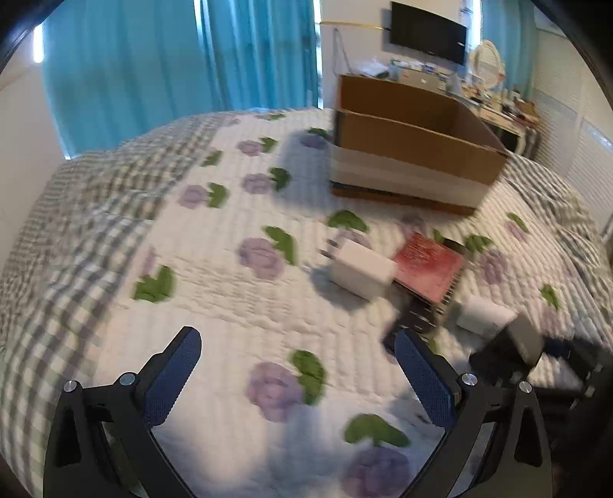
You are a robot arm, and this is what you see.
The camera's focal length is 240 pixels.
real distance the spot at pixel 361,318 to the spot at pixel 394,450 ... 12 centimeters
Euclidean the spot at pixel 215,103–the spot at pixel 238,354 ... 219 centimeters
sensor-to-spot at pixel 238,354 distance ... 17 centimeters
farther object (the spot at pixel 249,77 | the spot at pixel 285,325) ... The spot at pixel 249,77
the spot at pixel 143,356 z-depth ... 12 centimeters
